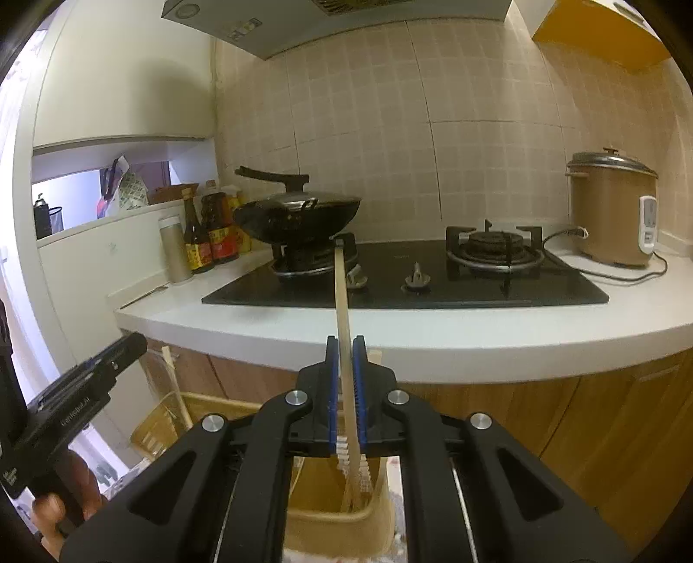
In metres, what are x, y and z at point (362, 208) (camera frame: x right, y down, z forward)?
(0.055, -0.236, 0.834)

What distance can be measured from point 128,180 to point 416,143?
0.982 m

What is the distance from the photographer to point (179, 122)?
705mm

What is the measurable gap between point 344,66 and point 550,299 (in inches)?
34.44

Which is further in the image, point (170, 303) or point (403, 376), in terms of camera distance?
point (170, 303)

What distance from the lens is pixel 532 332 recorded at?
9.61 inches

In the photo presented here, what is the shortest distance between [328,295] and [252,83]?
36.04 inches

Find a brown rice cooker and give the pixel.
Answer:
(611, 212)

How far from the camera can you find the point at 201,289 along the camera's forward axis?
0.585m

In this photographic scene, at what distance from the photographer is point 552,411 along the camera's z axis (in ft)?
0.861

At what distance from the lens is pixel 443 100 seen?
0.629 metres

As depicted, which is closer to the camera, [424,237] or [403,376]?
[403,376]

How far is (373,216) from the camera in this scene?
0.833m

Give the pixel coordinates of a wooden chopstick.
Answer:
(341, 303)

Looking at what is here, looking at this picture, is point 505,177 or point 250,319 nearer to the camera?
point 250,319

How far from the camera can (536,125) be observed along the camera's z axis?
1.816ft

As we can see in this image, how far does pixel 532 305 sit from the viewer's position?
29.5cm

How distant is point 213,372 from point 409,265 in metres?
0.435

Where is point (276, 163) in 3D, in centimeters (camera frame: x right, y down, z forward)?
(-24.6, -42.0, 86.6)

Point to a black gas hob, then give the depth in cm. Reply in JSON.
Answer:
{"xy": [403, 290], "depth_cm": 39.9}
